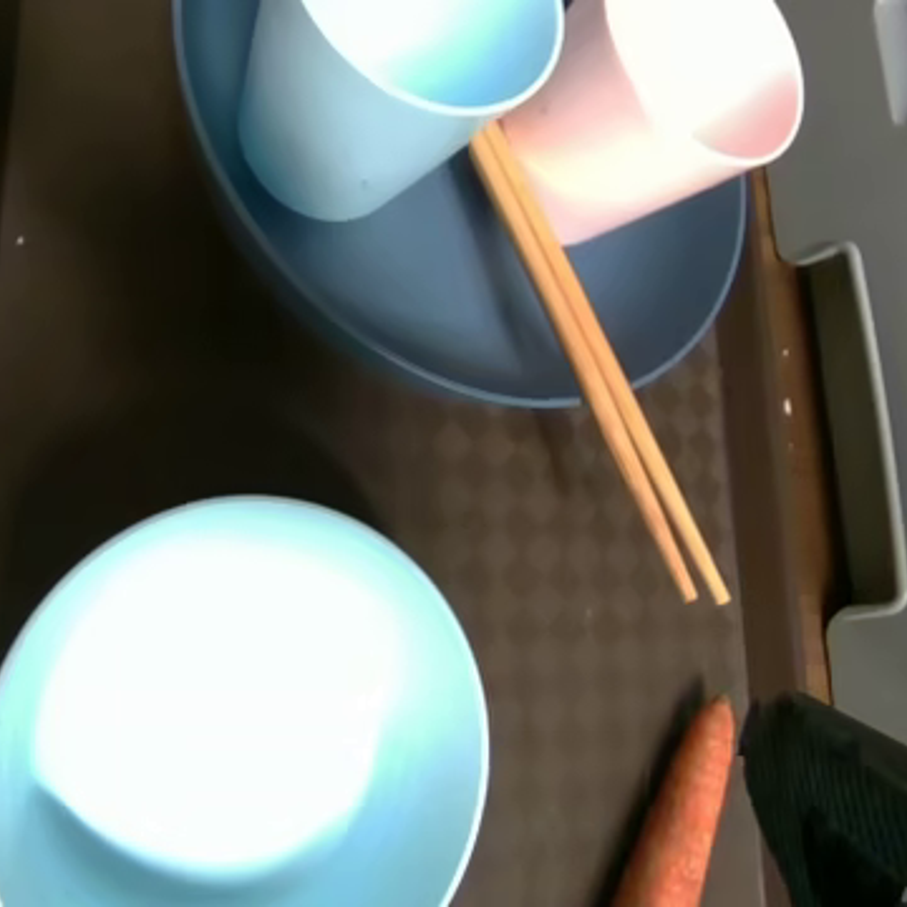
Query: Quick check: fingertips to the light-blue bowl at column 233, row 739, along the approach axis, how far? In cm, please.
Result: 9.6
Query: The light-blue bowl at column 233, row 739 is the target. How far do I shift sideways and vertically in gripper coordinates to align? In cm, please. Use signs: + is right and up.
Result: [-3.3, -9.6]
